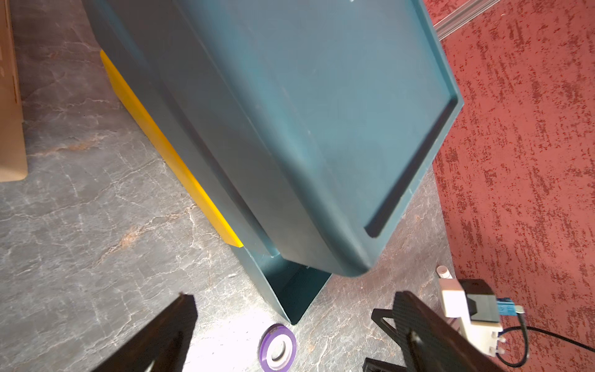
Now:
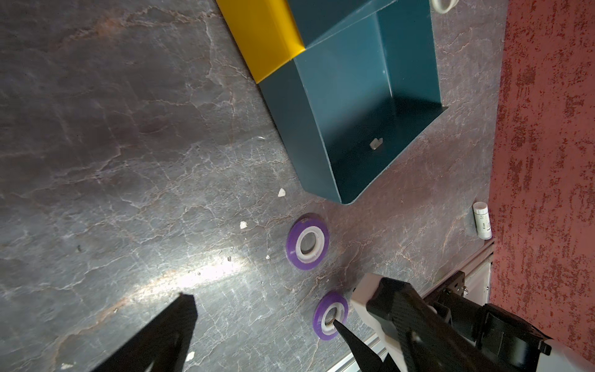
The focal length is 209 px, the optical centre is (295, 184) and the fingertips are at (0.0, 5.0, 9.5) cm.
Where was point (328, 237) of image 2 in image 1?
[296, 341]
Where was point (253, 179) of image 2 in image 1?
[227, 309]
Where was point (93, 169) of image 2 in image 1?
[112, 336]
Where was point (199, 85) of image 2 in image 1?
[185, 254]
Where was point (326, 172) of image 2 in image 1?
[276, 302]
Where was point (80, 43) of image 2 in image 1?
[111, 255]
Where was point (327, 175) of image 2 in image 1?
[277, 304]
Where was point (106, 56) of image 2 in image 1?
[125, 257]
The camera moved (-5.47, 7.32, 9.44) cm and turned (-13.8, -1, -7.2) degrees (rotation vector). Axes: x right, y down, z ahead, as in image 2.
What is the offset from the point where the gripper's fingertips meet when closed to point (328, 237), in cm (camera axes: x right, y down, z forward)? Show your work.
In image 1: (296, 341)
Lens distortion: small
Corrected for the turn = (296, 341) rotated by (13.8, 1, 7.2) degrees = (285, 273)
Shift in x = 285 - 328 = -43 px
Pixels from centre = 285 - 295 = -10 px
Depth = (focal length * move right - pixels from centre * move ahead) / shift = (209 * (-5.47) - (-10) * 9.44) / (-43) = (-1143.23 - (-94.4)) / (-43) = -1048.83 / (-43) = 24.4 cm
Right of the camera: about 3.9 cm
Down from the camera: about 5.8 cm
From the fingertips = (right, down, depth) - fingertips = (3.9, 5.8, 24.4) - (0.0, 5.0, 9.5) = (3.9, 0.8, 14.9) cm
Would closing now pinch that exact spot? no
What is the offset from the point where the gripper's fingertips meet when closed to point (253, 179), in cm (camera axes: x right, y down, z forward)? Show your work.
In image 1: (227, 309)
Lens distortion: small, but non-square pixels can throw off triangulation
Depth: about 19.9 cm
Right of the camera = (x - centre x) * depth / focal length = (253 - 295) * 19.9 / 209 = -4.0 cm
Down from the camera = (y - centre y) * depth / focal length = (179 - 184) * 19.9 / 209 = -0.5 cm
From the fingertips = (right, down, depth) - fingertips = (-4.0, -0.5, 19.9) - (0.0, 5.0, 9.5) = (-4.0, -5.5, 10.4) cm
Would closing now pinch that exact spot? no
